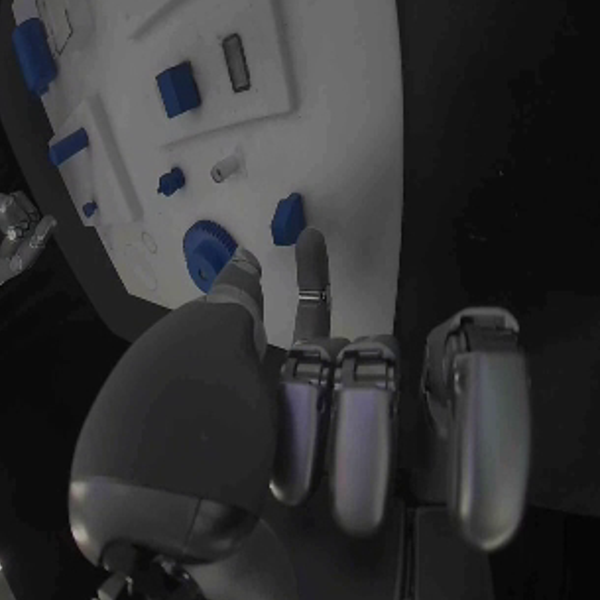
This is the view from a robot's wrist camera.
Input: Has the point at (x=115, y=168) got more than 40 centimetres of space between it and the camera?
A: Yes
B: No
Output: B: No
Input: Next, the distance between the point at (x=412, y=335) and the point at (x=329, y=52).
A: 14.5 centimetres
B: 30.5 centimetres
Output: A: 14.5 centimetres
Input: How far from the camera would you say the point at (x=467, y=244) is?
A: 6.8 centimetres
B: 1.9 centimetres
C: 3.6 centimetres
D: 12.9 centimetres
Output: D: 12.9 centimetres
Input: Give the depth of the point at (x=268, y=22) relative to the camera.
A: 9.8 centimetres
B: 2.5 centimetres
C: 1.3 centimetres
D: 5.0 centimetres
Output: A: 9.8 centimetres
